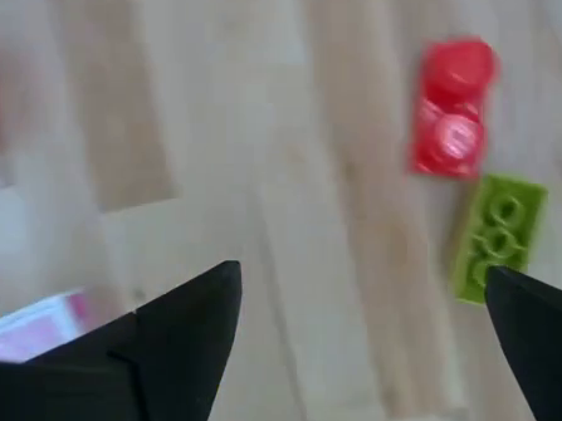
For this image, determine the depth of point [292, 362]. -> 22.8 cm
How distant is point [534, 147] from point [313, 282]? -> 13.9 cm
What's the z-distance of point [313, 378] from the camera? -> 22.6 cm
If I'm looking through this camera, how far away is point [27, 52]? -> 24.5 cm
Tell me the distance between the camera and point [313, 282]. -> 22.4 cm
How far into the scene is point [270, 250], counting from the camera? -> 22.7 cm
